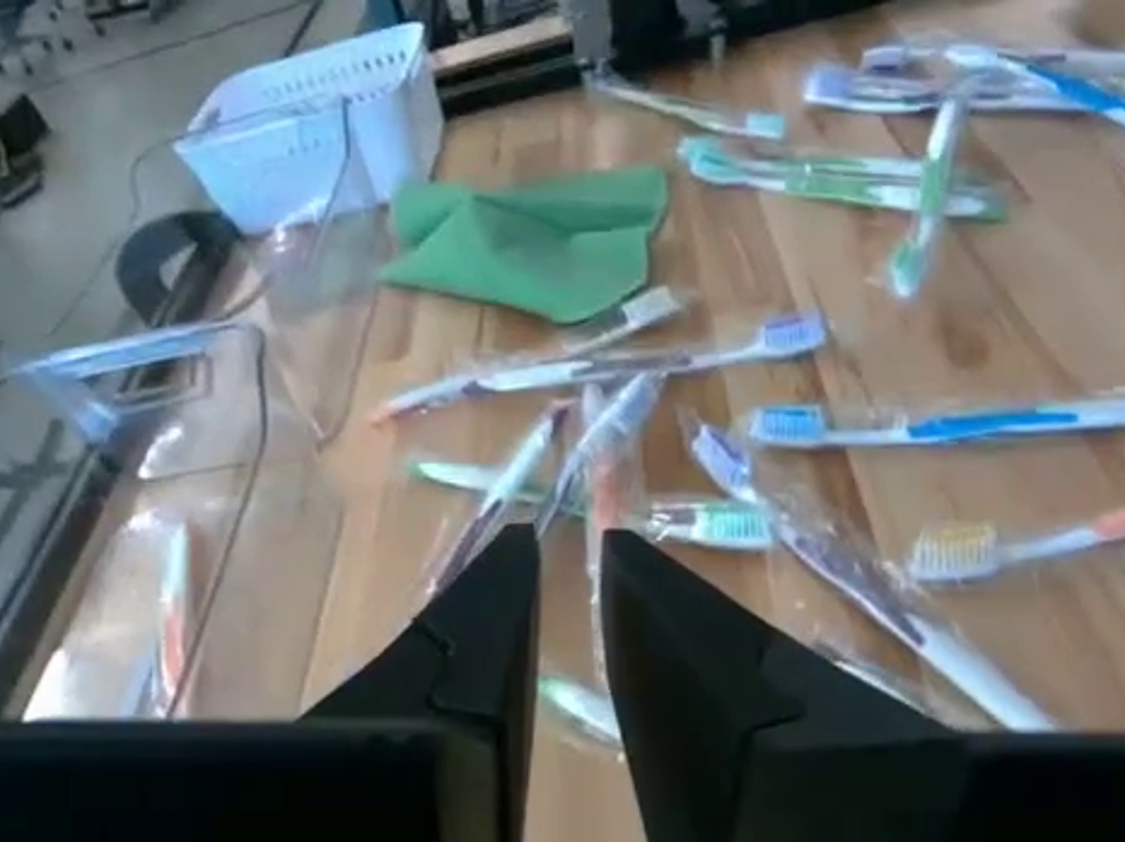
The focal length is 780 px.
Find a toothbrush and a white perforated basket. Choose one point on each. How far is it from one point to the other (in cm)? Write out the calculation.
Toothbrush: pixel (780, 425), depth ≈ 34.2 cm
White perforated basket: pixel (266, 165), depth ≈ 59.5 cm
Offset across the image ≈ 36.3 cm
Depth offset = 59.5 − 34.2 = 25.3 cm
Total distance = √(offset across the image² + depth offset²) = √(36.3² + 25.3²) = 44.2 cm
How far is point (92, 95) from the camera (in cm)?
443.6
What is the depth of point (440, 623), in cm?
7.6
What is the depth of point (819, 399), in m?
0.36
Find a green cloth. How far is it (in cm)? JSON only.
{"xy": [534, 249], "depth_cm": 48.3}
